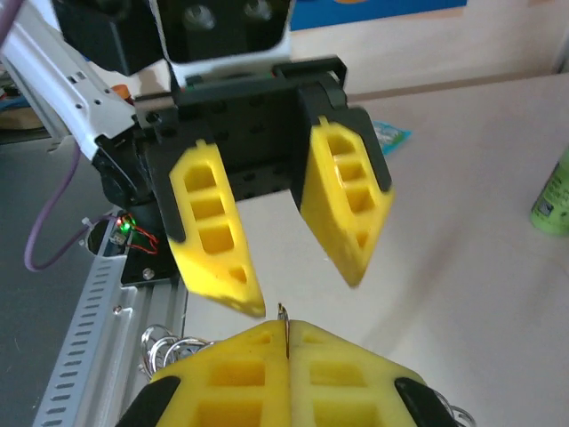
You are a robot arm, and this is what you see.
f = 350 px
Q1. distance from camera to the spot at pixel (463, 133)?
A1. 56.0 cm

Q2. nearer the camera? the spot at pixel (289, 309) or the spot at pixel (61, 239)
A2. the spot at pixel (289, 309)

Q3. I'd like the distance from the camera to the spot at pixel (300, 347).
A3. 7.5 cm

